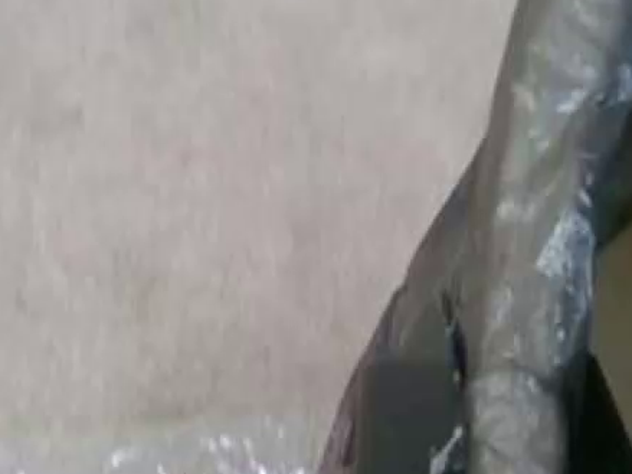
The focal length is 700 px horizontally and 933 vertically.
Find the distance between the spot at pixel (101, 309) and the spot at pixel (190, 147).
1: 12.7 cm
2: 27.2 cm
1: 12.7 cm
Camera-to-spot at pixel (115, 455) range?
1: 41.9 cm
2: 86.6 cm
1: 41.9 cm
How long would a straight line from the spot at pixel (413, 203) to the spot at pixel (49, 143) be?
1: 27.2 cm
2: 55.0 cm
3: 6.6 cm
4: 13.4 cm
1: 27.2 cm
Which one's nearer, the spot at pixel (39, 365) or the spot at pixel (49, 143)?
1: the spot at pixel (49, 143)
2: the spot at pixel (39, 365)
2: the spot at pixel (39, 365)
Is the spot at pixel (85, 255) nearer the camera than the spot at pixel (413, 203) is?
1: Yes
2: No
1: Yes
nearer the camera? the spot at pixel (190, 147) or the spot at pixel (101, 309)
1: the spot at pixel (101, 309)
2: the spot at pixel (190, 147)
1: the spot at pixel (101, 309)
